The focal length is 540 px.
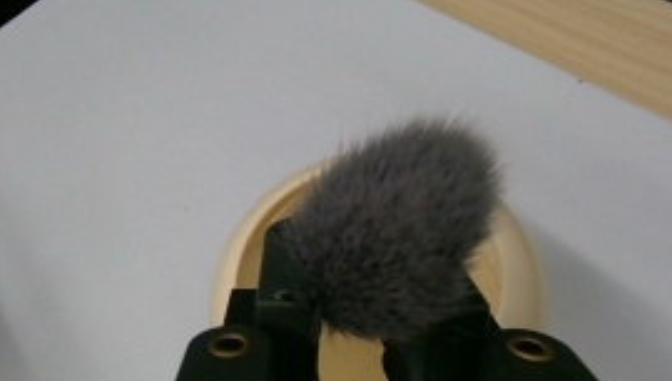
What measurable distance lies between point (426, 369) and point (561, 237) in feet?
0.67

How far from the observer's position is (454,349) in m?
0.08

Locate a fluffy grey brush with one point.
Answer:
[396,230]

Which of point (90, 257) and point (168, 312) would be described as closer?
point (168, 312)

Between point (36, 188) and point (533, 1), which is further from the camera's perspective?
point (533, 1)

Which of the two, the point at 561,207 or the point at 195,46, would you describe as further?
the point at 195,46

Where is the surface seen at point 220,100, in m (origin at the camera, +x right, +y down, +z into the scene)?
(-0.076, -0.058, 0.351)

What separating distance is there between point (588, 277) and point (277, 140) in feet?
0.59

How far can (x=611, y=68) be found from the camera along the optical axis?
33.6 cm

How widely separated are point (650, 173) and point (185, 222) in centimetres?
24.0

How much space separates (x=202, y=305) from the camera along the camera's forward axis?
0.899 ft

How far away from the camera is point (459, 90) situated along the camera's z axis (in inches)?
12.59

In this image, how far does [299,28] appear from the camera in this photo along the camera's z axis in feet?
1.23

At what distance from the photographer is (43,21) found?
1.449 feet

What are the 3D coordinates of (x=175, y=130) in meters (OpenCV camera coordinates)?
(-0.104, -0.038, 0.345)

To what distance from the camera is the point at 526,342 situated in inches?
2.97

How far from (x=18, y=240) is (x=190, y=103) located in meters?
0.14

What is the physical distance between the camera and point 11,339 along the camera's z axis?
28.4cm
